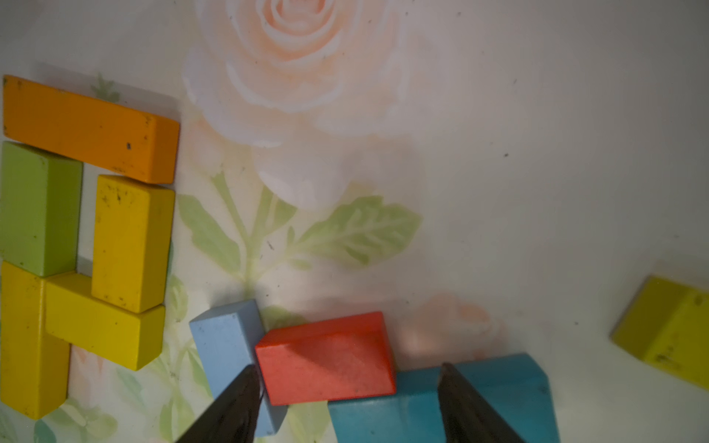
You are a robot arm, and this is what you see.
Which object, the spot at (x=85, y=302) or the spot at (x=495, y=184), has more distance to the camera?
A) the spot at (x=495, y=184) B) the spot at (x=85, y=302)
B
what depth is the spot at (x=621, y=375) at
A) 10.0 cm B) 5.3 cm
A
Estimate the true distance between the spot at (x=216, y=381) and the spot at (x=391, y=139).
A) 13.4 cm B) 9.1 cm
A
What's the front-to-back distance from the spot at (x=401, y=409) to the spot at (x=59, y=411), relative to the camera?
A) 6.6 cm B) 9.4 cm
A
